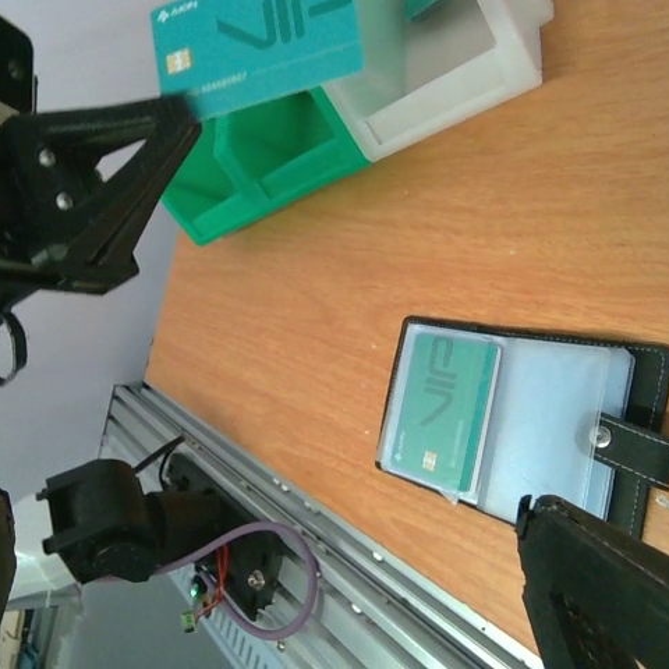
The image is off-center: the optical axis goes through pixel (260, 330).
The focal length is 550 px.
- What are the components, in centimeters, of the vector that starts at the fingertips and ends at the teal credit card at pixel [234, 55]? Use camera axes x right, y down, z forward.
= (-1.1, -14.5, 12.4)
